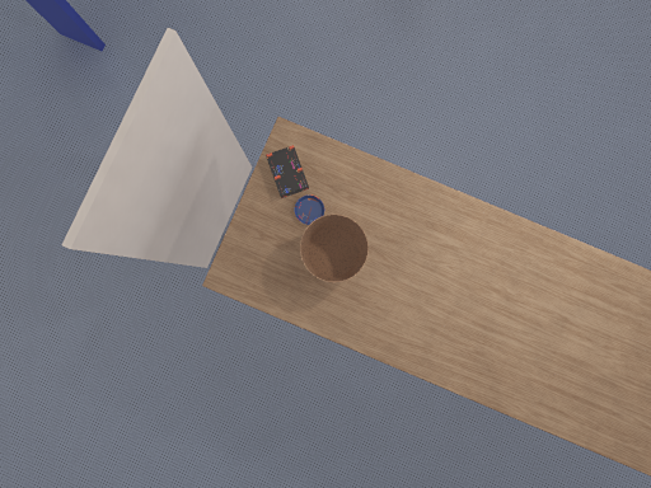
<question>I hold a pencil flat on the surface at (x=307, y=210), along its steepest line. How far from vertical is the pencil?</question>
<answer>Roughly 90°</answer>
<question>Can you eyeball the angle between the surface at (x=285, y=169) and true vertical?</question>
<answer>Roughly 90°</answer>
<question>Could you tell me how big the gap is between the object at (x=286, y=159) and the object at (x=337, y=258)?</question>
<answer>Roughly 106mm</answer>
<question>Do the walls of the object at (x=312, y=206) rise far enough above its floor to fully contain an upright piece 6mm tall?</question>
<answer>Yes</answer>
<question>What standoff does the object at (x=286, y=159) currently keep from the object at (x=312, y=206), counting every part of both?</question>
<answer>Roughly 16mm</answer>
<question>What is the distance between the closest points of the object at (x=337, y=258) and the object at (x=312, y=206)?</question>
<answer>Roughly 16mm</answer>
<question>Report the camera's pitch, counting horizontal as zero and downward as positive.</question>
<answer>Roughly 84°</answer>
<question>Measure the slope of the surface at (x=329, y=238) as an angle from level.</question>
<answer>Roughly 0°</answer>
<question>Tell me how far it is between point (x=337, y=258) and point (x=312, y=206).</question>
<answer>Roughly 156mm</answer>
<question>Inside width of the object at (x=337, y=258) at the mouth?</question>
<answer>Roughly 159mm</answer>
